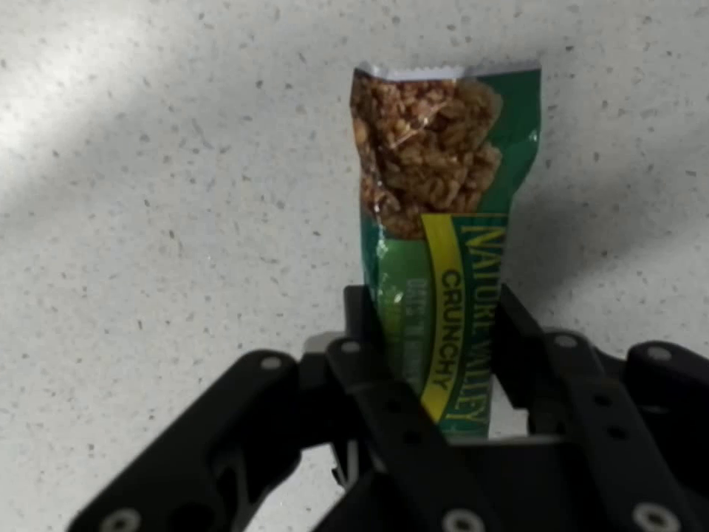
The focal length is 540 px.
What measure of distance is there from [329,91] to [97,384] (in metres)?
0.148

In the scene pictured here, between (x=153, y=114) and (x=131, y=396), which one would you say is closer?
(x=153, y=114)

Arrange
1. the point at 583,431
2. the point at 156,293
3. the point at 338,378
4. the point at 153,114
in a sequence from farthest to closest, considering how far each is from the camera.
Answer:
the point at 156,293 > the point at 153,114 > the point at 338,378 > the point at 583,431

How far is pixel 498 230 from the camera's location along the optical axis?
13.9cm

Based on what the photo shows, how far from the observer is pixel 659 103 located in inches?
7.39

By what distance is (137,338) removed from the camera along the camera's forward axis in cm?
20.8

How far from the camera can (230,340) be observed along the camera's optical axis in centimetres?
21.1

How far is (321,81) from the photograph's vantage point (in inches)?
6.97

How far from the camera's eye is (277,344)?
0.212 m

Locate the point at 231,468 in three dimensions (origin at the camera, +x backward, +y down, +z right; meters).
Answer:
(-0.099, 0.037, -0.023)

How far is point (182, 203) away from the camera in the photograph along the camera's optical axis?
0.189 meters

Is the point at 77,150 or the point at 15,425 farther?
the point at 15,425

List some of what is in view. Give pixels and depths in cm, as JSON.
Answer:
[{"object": "chocolate bar", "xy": [435, 185], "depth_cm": 13.4}]

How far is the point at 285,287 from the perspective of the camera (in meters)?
0.204

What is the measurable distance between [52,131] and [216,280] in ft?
0.246

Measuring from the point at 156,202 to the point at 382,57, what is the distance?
92 mm

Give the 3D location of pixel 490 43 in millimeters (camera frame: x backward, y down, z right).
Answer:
(-176, -72, 44)
